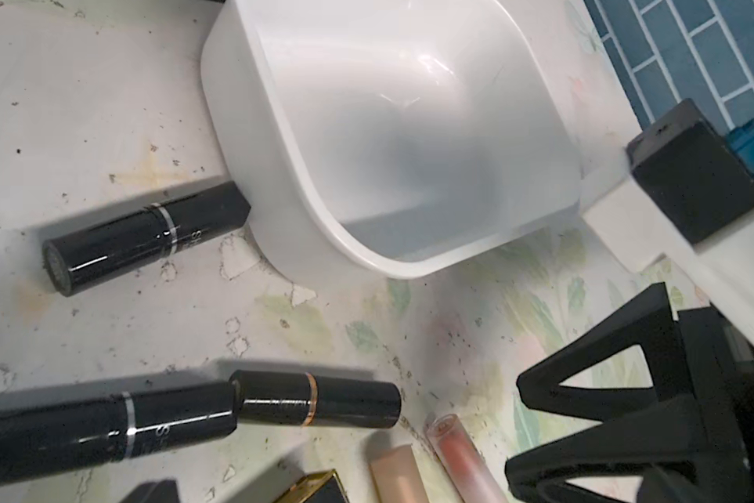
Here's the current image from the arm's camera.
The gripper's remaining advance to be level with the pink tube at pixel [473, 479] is 11 centimeters.
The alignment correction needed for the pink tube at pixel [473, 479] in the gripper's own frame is 3 centimeters right and 15 centimeters down.
